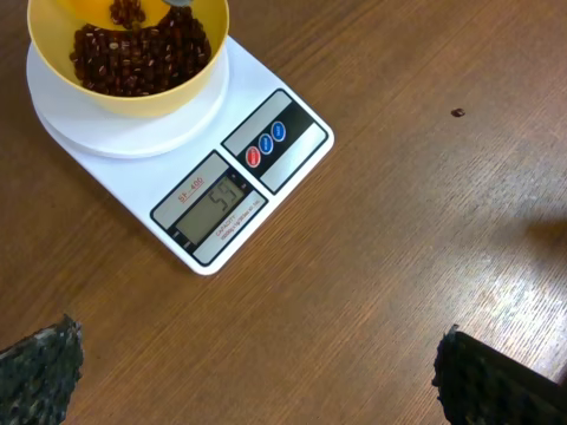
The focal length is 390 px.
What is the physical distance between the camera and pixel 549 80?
37.0 cm

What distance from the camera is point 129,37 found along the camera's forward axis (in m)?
0.262

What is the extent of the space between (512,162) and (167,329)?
12.55 inches

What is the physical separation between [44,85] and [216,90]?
119 millimetres

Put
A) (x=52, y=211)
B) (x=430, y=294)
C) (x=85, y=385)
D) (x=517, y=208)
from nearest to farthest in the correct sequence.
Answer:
(x=85, y=385) → (x=52, y=211) → (x=430, y=294) → (x=517, y=208)

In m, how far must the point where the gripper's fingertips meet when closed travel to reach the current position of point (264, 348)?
0.192

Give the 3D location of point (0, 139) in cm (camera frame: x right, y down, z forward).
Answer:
(-21.8, -5.6, 28.3)

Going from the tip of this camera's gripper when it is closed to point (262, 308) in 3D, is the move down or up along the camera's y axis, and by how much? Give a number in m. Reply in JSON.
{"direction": "down", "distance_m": 0.037}

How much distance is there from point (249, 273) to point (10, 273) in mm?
171

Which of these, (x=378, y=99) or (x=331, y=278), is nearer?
(x=331, y=278)

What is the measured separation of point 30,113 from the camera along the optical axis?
0.955 feet

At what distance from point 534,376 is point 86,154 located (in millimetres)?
278

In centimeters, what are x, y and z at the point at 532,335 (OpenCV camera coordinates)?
(19.5, 9.7, 30.9)

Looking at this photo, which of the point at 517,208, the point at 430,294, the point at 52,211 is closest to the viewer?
the point at 52,211

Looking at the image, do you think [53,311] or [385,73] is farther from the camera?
[385,73]

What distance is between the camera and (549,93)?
367 mm

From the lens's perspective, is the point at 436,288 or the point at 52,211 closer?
the point at 52,211

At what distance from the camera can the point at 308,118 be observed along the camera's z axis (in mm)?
303

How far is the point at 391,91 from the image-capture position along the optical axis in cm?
34.2

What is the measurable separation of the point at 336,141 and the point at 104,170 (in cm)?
18.2

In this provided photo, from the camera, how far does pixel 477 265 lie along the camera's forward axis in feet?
1.035

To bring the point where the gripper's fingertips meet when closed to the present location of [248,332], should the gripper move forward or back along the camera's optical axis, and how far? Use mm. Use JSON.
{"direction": "forward", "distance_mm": 182}

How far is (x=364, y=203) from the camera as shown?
31.4 centimetres

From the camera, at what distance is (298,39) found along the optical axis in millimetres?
341

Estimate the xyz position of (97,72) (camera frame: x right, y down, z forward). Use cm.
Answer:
(-12.7, -9.5, 25.4)

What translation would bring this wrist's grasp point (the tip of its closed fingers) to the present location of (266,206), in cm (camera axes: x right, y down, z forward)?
(-0.7, -3.9, 19.0)

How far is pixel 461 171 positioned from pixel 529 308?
4.81 inches
